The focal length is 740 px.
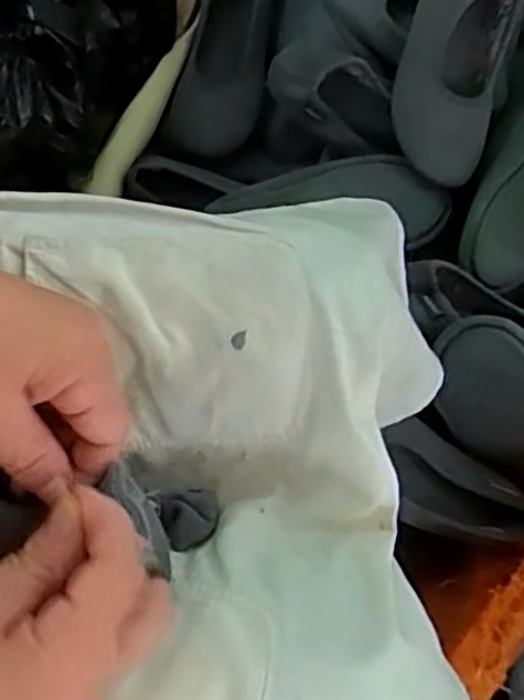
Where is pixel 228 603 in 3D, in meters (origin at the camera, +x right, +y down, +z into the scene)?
(-0.016, 0.119, 0.363)

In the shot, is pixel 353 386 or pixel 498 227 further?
pixel 498 227

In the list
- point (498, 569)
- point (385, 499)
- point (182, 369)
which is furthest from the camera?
point (498, 569)

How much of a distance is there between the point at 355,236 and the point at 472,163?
0.348 meters

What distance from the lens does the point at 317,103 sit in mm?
700

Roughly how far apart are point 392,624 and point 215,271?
0.192 m

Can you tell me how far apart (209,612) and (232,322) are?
0.139 metres

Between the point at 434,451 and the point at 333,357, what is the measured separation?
0.319 m

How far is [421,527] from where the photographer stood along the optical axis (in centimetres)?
64.2

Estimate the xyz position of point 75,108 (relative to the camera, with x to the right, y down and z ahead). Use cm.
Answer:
(-16.6, -21.4, 63.3)

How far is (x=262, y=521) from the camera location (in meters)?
0.418

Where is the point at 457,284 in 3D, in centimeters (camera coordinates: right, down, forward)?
(17.9, -6.2, 69.3)

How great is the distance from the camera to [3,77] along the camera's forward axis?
589mm

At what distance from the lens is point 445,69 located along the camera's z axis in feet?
2.321

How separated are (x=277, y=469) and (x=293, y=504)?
2.2 centimetres

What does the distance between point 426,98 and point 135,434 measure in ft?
1.574

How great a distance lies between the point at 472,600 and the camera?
25.39 inches

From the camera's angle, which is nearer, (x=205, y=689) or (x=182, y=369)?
(x=205, y=689)

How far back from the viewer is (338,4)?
0.778m

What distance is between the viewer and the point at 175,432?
0.414 metres

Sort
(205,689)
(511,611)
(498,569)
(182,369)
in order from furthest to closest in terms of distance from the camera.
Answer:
(498,569) → (511,611) → (182,369) → (205,689)

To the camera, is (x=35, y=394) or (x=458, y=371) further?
(x=458, y=371)

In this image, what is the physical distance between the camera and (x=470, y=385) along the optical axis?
2.095ft
